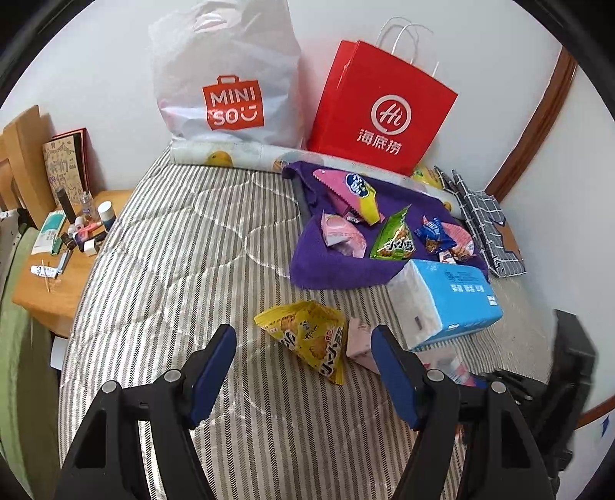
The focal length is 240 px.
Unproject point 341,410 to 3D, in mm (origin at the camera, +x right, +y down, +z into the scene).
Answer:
(32, 121, 171)

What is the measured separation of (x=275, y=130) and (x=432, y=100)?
1.018 ft

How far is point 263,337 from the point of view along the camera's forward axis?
7.82 inches

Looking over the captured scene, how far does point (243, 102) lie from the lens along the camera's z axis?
0.29 meters

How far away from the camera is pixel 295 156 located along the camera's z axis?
350 millimetres

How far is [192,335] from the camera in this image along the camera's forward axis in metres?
0.18

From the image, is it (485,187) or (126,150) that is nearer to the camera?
(126,150)

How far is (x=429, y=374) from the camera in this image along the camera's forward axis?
0.07 m

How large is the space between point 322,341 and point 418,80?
0.46 meters

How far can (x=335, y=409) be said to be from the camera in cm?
17.1

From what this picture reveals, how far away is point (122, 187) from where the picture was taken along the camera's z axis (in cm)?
48.3

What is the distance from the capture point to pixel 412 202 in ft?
1.42

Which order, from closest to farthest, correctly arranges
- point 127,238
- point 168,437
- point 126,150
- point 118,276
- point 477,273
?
point 168,437 → point 118,276 → point 127,238 → point 477,273 → point 126,150

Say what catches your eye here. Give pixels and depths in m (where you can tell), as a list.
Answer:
- yellow snack bag (308, 339): 0.171 m
- wooden worktop (58, 285)
- blue packet (434, 235): 0.341 m
- striped bed (173, 277): 0.209 m
- white Miniso bag (227, 77): 0.243 m
- green packet (396, 239): 0.285 m

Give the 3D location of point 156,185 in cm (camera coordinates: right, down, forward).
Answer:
(-21.5, -11.8, 28.1)

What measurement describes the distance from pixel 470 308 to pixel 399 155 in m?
0.35

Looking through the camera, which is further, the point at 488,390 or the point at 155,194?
the point at 155,194

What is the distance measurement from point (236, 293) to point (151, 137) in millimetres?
475
